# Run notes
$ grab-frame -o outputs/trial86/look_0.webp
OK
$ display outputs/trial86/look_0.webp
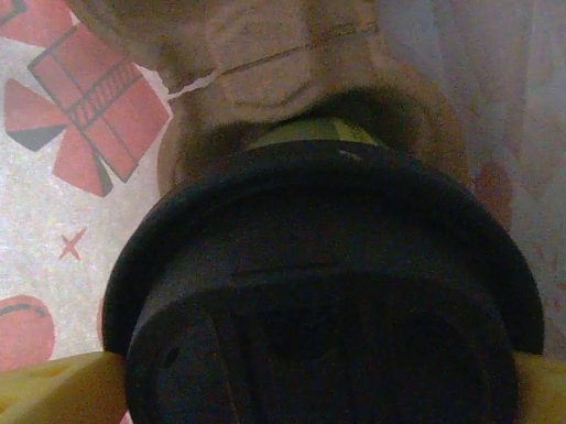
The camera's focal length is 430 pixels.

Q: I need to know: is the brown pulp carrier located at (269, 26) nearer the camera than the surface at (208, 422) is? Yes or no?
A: No
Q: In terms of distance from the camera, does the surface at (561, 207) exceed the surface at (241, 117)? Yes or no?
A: Yes
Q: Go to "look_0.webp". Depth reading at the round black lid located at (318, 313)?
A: About 0.071 m
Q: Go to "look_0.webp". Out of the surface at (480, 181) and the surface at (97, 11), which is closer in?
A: The surface at (97, 11)
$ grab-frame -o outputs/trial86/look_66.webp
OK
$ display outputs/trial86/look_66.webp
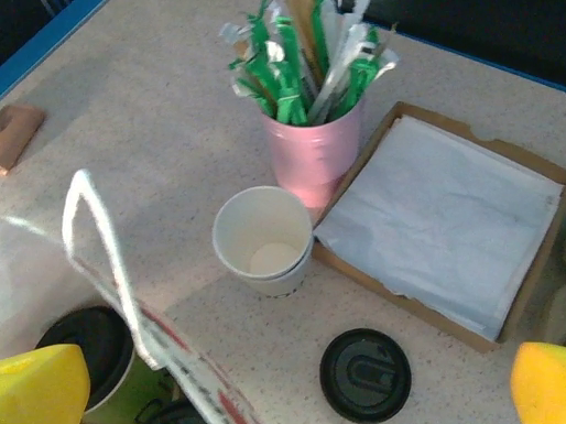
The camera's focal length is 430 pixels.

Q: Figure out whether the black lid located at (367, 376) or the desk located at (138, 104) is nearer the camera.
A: The black lid
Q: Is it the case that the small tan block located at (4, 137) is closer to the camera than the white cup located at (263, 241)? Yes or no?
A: No
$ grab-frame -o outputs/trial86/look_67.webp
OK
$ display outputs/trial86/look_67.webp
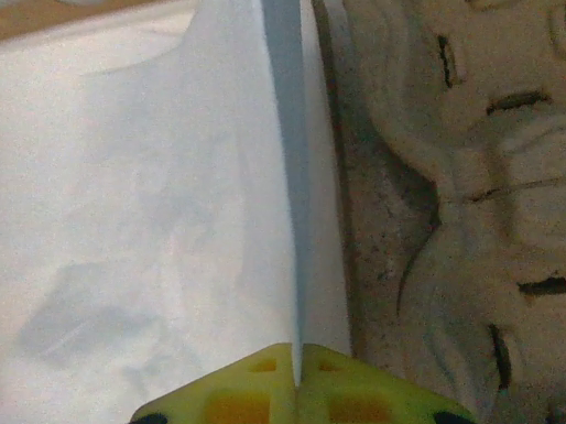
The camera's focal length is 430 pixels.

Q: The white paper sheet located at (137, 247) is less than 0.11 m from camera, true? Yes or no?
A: No
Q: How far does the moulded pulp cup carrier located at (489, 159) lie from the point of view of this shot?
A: About 0.125 m
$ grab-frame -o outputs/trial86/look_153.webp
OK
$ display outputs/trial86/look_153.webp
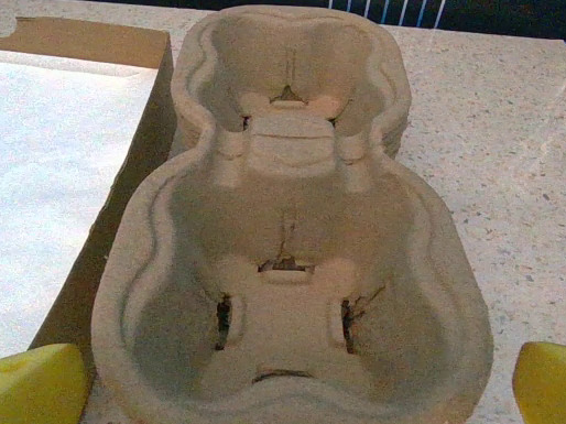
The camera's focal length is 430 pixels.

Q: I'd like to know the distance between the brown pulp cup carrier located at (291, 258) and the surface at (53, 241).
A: About 0.095 m
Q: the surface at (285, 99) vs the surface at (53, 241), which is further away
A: The surface at (285, 99)
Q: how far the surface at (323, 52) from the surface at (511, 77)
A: About 0.215 m
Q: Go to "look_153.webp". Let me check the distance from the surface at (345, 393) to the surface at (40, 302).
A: About 0.117 m
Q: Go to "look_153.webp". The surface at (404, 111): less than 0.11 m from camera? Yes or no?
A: No
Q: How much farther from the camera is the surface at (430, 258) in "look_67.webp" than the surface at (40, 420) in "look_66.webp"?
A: 0.045 m
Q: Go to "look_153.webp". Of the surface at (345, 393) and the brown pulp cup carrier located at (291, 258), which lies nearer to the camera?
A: The surface at (345, 393)
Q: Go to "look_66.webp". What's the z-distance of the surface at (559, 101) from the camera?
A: About 0.561 m
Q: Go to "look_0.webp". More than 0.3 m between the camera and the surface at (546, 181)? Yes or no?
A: No
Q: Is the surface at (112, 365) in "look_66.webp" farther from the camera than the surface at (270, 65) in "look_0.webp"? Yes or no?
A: Yes
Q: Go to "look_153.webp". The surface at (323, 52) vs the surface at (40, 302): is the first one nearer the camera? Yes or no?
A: No
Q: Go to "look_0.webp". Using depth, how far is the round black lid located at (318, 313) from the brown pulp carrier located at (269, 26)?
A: About 0.093 m
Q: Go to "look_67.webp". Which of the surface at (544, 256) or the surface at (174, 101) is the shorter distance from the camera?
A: The surface at (544, 256)
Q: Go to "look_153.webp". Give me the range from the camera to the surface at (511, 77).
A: About 0.356 m
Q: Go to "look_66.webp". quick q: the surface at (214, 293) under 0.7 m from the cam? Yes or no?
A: Yes
